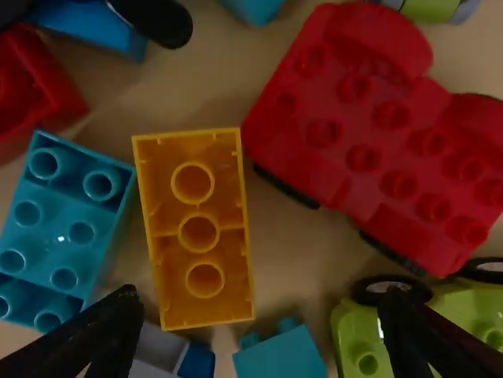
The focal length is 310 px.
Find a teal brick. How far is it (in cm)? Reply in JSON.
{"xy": [59, 228], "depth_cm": 9.5}
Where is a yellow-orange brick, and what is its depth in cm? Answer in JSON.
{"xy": [198, 228], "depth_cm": 10.4}
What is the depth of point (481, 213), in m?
0.105
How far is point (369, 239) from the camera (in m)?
0.114
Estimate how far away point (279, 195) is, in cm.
12.2
